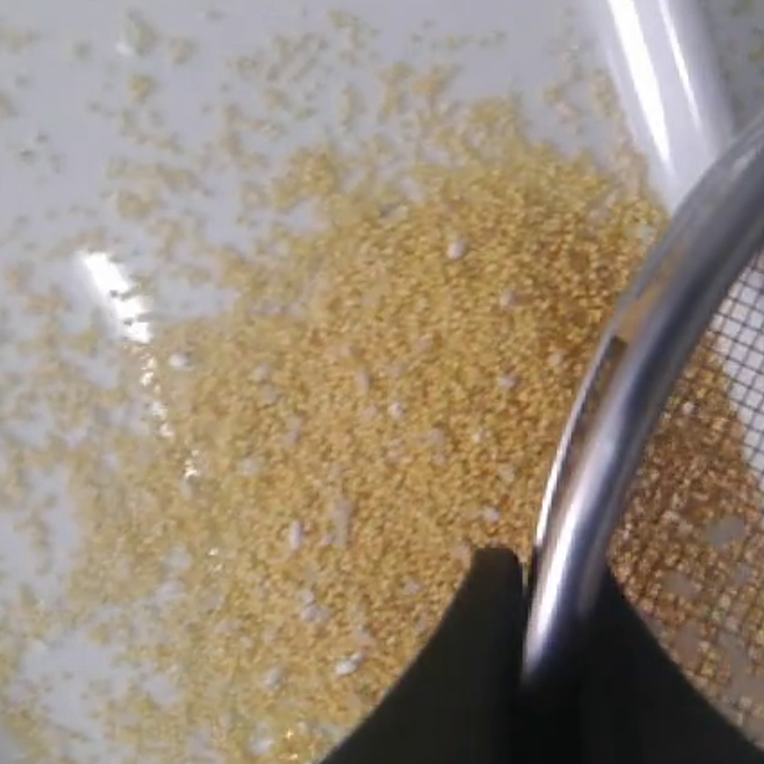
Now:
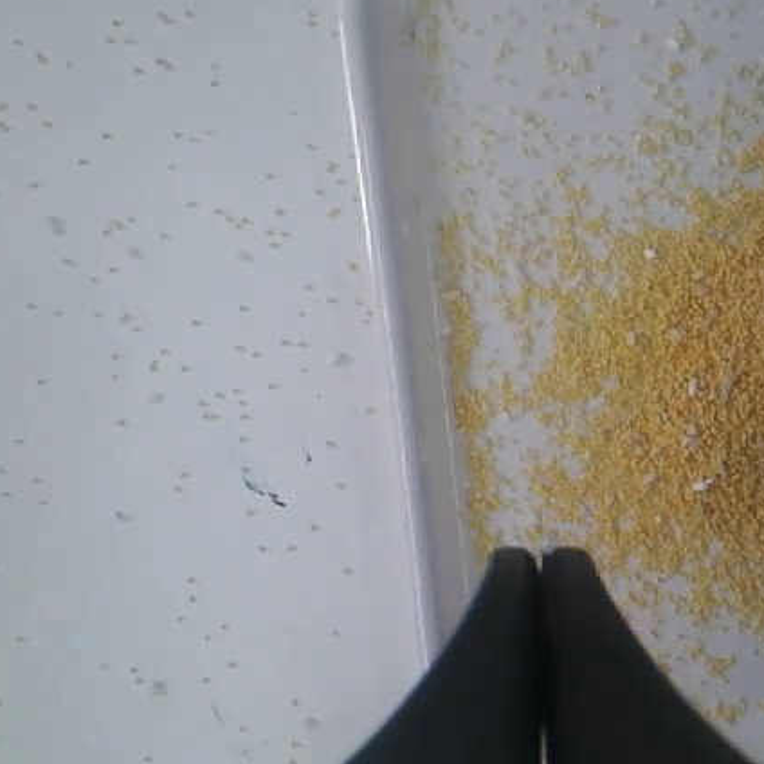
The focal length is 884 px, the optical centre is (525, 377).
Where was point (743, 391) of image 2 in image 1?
[366, 522]
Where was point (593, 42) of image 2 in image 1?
[3, 75]
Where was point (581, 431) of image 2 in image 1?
[158, 637]
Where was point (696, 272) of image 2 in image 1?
[255, 371]
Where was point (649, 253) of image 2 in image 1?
[178, 360]
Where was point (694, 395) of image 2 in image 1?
[300, 545]
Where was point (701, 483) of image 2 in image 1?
[346, 663]
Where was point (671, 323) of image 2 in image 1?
[239, 452]
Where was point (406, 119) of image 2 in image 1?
out of view
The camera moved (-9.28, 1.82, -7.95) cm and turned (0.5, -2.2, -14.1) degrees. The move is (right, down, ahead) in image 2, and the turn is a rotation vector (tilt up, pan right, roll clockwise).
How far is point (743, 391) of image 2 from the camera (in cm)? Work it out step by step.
In image 1: (366, 522)
Lens distortion: small
Corrected for the turn = (366, 522) rotated by (-0.5, 2.2, 14.1) degrees = (369, 490)
Disparity in x = 369 - 743 = -374 px
Pixels from centre = 369 - 525 = -156 px
Depth = (focal length × move right - pixels from centre × move ahead) / disparity = (884 × (-9.28) - (-156) × (-7.95)) / (-374) = (-8203.52 - 1240.2) / (-374) = -9443.72 / (-374) = 25.3 cm
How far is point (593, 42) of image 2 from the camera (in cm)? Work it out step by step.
In image 1: (3, 75)
Lens distortion: small
Corrected for the turn = (3, 75) rotated by (-0.5, 2.2, 14.1) degrees = (135, -22)
Disparity in x = 135 - 593 = -458 px
Pixels from centre = 135 - 525 = -390 px
Depth = (focal length × move right - pixels from centre × move ahead) / disparity = (884 × (-9.28) - (-390) × (-7.95)) / (-458) = (-8203.52 - 3100.5) / (-458) = -11304.02 / (-458) = 24.7 cm
